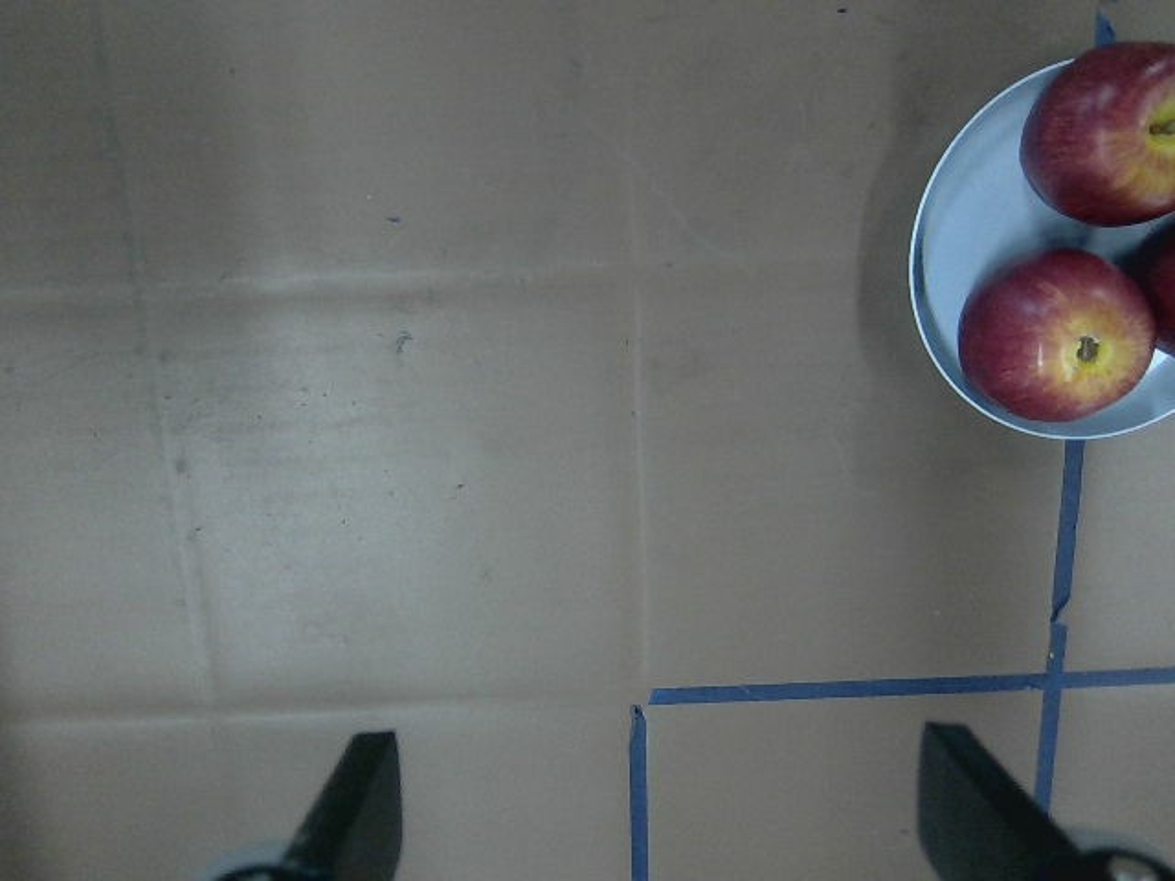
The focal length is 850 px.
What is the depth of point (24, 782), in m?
0.49
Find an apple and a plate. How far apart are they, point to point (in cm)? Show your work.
Apple: at (1058, 329), depth ≈ 36.9 cm
Plate: at (981, 219), depth ≈ 42.0 cm
Difference across the image ≈ 6.2 cm
Depth difference = 42.0 − 36.9 = 5.1 cm
Total distance = √(difference across the image² + depth difference²) = √(6.2² + 5.1²) = 8.0 cm
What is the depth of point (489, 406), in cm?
44.5
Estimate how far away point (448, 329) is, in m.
0.44
